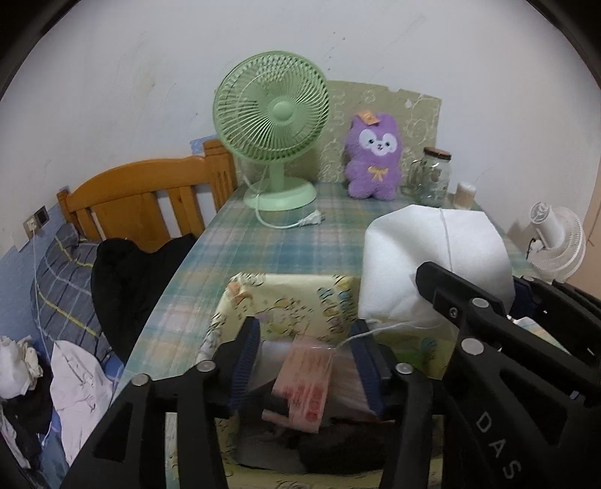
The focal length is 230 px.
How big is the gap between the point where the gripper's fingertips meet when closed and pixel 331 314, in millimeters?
69

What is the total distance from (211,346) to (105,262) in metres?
0.666

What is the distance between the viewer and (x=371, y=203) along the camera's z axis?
1.655ft

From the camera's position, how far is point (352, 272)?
328 millimetres

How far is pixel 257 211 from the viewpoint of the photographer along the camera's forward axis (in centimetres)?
46.6

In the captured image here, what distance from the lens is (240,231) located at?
1.384ft

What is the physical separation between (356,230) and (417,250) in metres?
0.310

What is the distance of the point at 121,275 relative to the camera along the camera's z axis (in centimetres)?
55.3

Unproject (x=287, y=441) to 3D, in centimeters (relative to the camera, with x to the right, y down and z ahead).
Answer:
(-1.1, 12.9, 13.1)

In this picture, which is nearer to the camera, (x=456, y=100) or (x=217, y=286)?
(x=217, y=286)

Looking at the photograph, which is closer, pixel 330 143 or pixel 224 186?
pixel 330 143

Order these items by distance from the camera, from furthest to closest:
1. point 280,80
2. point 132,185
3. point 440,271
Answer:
1. point 132,185
2. point 280,80
3. point 440,271

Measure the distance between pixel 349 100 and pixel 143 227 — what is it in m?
0.794

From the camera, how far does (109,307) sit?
0.495m

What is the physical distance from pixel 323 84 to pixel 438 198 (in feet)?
1.225

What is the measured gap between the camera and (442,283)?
9.1 centimetres

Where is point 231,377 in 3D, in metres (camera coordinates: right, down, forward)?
(-0.025, 0.040, 0.071)

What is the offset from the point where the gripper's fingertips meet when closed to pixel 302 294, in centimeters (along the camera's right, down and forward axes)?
(0.0, -1.0, 5.4)

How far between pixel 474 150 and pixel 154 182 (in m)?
0.990

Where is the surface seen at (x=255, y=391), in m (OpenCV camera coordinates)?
(-0.039, 0.105, 0.167)

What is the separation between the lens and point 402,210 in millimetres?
129

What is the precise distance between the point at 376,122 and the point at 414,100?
0.141 metres

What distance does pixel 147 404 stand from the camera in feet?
0.165

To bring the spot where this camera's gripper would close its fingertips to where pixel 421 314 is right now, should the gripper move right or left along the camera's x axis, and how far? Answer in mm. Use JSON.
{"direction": "right", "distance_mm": 63}

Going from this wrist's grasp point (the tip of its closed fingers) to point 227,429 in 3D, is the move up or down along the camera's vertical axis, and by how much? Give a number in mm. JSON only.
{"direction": "down", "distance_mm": 84}

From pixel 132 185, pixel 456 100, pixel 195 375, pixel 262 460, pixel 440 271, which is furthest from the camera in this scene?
pixel 132 185

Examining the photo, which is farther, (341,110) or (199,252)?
(341,110)
